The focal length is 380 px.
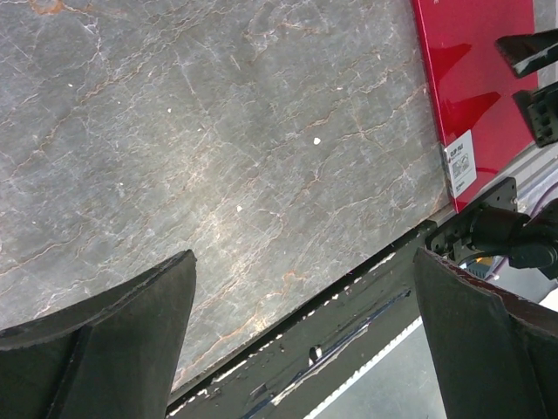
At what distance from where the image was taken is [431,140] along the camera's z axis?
1.435 ft

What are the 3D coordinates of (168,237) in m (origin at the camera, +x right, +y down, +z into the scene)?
(-0.086, 0.022, 0.306)

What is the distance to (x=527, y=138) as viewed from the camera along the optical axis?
0.541m

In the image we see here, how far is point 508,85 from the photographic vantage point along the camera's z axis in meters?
0.486

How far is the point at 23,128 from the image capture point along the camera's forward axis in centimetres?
24.7

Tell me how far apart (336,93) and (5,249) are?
0.940ft

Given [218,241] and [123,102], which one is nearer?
[123,102]

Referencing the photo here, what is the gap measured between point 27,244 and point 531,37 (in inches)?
19.64

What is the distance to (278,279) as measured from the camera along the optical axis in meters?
0.367

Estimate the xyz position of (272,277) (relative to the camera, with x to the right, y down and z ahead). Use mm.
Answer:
(-5, 65, 363)

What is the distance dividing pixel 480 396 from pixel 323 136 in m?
0.295

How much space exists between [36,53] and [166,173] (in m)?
0.107

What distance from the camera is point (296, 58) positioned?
330 millimetres

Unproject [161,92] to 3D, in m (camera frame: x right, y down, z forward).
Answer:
(-0.084, -0.085, 0.281)

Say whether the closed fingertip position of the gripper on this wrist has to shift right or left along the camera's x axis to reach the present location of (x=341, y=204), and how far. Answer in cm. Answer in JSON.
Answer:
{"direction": "right", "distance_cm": 5.5}

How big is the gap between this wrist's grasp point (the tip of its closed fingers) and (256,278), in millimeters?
212

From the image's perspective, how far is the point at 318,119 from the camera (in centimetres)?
35.3

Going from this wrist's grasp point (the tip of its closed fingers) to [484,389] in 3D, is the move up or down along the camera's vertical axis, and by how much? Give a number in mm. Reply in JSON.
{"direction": "down", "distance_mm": 24}

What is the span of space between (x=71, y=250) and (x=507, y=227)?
0.464 meters

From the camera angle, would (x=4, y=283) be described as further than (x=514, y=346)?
Yes

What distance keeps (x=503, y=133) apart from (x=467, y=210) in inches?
4.87

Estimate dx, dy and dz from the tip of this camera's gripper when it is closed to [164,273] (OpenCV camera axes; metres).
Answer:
(-0.045, 0.001, -0.030)

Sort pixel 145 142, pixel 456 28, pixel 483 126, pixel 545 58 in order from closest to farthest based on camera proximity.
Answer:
pixel 145 142, pixel 545 58, pixel 456 28, pixel 483 126

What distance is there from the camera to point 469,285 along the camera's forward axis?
0.098 metres

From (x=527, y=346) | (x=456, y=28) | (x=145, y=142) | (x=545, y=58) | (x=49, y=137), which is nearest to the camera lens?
(x=527, y=346)

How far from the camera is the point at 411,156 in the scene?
426 millimetres

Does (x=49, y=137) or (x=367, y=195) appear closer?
(x=49, y=137)
